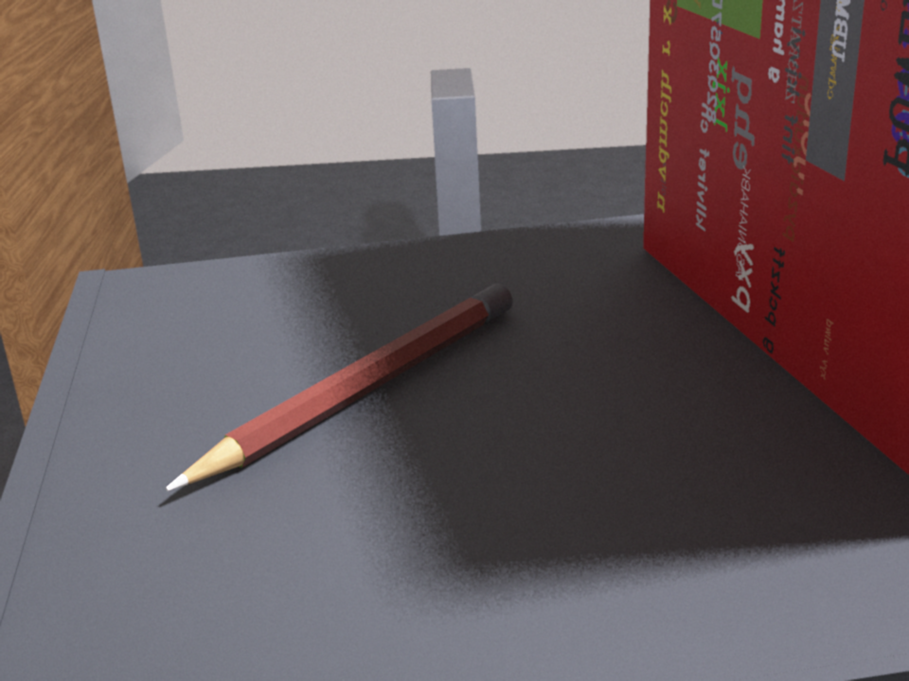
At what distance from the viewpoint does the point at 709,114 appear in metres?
0.312

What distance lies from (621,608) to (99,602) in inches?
4.07

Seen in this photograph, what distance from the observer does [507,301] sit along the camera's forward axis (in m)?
0.331

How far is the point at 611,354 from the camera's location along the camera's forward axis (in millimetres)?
310

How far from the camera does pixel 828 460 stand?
10.25 inches

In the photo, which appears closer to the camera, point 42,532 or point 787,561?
point 787,561

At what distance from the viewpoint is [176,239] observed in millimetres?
4260

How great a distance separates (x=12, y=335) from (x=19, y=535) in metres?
2.020

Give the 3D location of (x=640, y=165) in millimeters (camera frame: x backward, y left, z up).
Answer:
(-4726, -766, 720)

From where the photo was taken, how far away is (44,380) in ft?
1.025

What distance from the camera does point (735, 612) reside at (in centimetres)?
21.7

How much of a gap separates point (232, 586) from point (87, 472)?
2.41 inches

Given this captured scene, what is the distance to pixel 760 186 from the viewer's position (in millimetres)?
292

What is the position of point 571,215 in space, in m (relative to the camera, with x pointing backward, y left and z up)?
(-4.277, -0.436, 0.468)

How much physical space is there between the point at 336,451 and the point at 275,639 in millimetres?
65

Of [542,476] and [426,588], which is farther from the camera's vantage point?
[542,476]

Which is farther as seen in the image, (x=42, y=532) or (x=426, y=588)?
(x=42, y=532)

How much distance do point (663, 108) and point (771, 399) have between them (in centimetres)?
10.1

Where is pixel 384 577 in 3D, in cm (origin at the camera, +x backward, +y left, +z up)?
(-23.2, 1.4, -4.8)

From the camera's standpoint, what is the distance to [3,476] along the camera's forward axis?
9.478 ft
